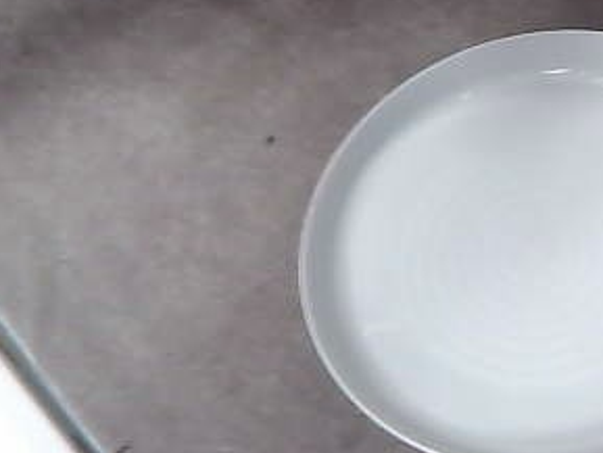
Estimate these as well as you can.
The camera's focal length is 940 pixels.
Operator: How far apart, point to point, are the spot at column 34, row 157 and the spot at column 585, row 11?
A: 0.412 m
B: 0.282 m
Robot: B
Operator: Estimate the distance from the camera to the spot at column 585, row 11.
A: 0.100 m
B: 0.204 m
C: 0.417 m
Robot: C
Operator: distance from camera to the spot at column 155, row 372?
A: 0.607 m
B: 0.281 m
C: 0.413 m
D: 0.893 m
Robot: C
Operator: Work out how far the spot at column 489, row 80 is from the spot at column 170, row 445.
A: 0.207 m
B: 0.120 m
Robot: A
Operator: Give the depth of the spot at column 197, row 220 relative to the camera.
A: 0.064 m
B: 0.233 m
C: 0.442 m
D: 0.122 m
Robot: C
Operator: Quick one: depth of the spot at column 170, row 445?
A: 1.154 m
B: 0.394 m
C: 0.674 m
D: 1.974 m
Robot: B
